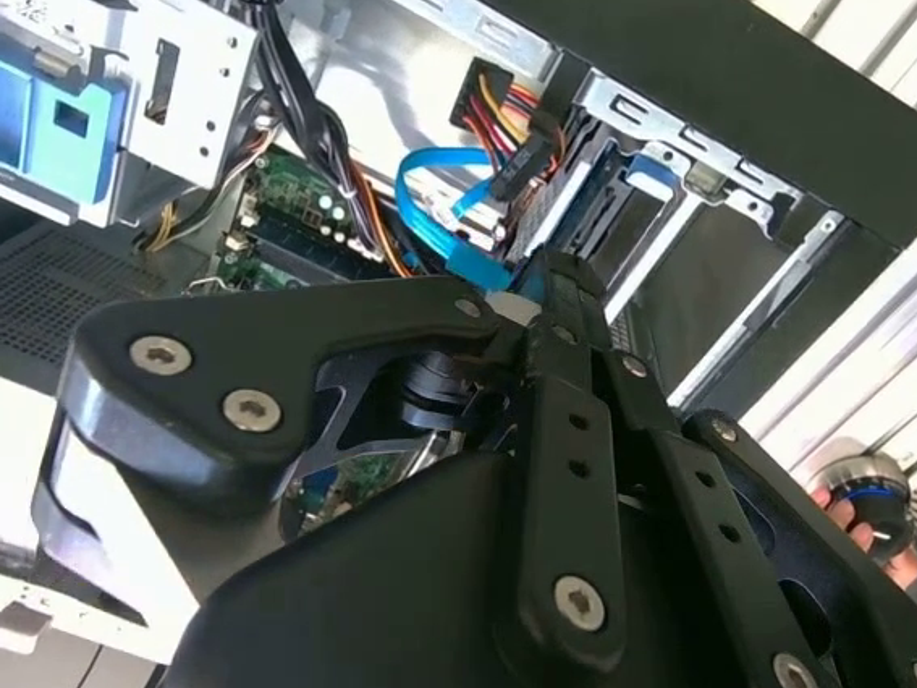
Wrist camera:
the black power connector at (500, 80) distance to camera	21.4 centimetres.
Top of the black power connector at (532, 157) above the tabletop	2.0 centimetres.
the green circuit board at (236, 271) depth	41.4 centimetres.
